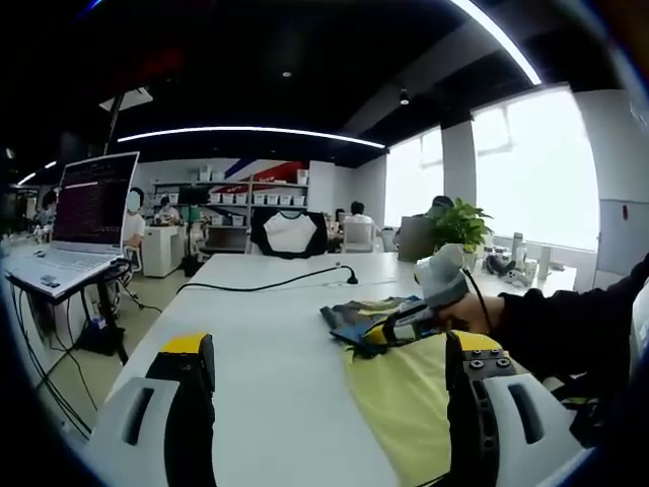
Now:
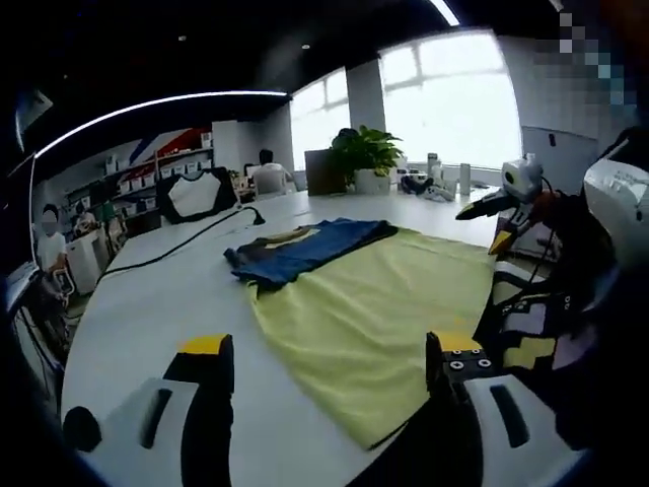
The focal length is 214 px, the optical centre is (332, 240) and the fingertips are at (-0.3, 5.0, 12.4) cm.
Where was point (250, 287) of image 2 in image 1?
[347, 352]
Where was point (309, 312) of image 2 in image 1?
[393, 384]
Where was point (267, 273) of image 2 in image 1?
[360, 340]
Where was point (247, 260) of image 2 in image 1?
[343, 322]
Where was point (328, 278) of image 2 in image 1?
[412, 356]
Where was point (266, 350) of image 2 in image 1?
[353, 409]
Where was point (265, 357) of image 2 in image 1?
[352, 415]
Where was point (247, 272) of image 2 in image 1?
[344, 335]
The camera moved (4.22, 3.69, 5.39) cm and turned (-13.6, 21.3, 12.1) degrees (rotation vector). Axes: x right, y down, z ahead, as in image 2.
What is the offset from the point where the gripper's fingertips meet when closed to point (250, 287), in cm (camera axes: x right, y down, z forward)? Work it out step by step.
Match in image 1: (347, 352)
Lens distortion: too large to triangulate
Depth ≈ 25.5 cm
Right of the camera ≈ -10.4 cm
Down from the camera ≈ 6.0 cm
From the fingertips = (right, down, depth) − fingertips = (-10.4, 6.0, 25.5) − (-0.3, 5.0, 12.4) = (-10.1, 1.0, 13.1) cm
Would closing now pinch that exact spot? no
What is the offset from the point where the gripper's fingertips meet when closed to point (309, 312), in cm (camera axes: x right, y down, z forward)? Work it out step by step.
Match in image 1: (393, 384)
Lens distortion: too large to triangulate
Depth ≈ 21.9 cm
Right of the camera ≈ -2.4 cm
Down from the camera ≈ 7.7 cm
From the fingertips = (right, down, depth) − fingertips = (-2.4, 7.7, 21.9) − (-0.3, 5.0, 12.4) = (-2.1, 2.7, 9.5) cm
Would closing now pinch that exact spot? no
